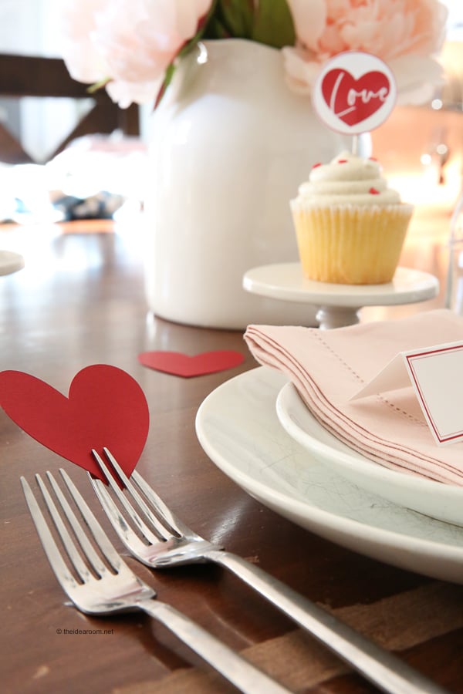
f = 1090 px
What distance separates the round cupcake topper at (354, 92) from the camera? 0.611 m
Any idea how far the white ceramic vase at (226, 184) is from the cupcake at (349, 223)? 0.079 m
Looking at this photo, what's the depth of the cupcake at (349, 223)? 0.614 m
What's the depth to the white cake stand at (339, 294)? 0.560 m
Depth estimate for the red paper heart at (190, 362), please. 0.572 m
